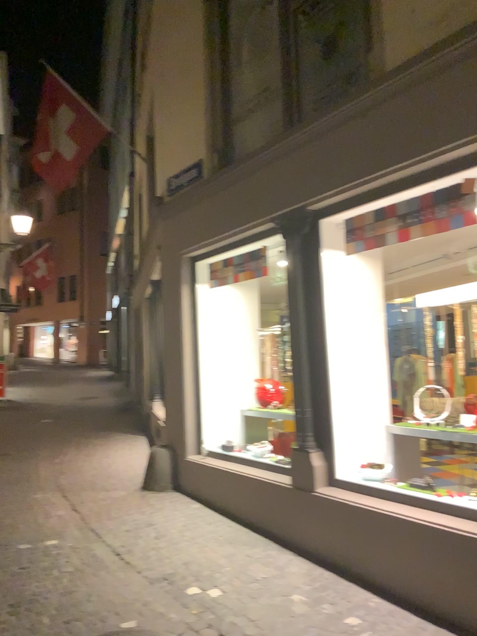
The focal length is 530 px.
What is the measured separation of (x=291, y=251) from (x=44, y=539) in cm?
318

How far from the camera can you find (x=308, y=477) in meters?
4.24

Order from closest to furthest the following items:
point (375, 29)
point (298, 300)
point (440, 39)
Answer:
point (440, 39), point (375, 29), point (298, 300)

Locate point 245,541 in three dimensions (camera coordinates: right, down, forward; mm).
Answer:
(70, 1903, 4367)

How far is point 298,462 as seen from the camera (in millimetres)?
4367

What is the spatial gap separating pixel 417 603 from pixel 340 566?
2.21 ft

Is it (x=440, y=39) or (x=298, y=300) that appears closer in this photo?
(x=440, y=39)

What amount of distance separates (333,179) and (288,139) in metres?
0.67

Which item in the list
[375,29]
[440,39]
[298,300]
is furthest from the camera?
[298,300]

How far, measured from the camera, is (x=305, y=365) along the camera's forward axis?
4441 millimetres

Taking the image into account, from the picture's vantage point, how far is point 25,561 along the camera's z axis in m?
3.94

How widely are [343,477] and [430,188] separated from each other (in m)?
2.36

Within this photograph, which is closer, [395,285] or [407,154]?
[407,154]

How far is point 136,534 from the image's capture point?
4531 mm

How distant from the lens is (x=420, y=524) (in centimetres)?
337

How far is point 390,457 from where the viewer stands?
430cm

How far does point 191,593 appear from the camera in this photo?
3.51 meters

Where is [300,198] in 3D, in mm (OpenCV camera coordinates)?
(526, -936, 4406)

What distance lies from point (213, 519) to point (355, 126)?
11.9ft

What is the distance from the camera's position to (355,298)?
4527 millimetres

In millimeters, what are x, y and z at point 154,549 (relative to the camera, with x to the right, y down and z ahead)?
(-666, 1900, 4223)

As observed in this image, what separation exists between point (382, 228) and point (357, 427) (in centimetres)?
164
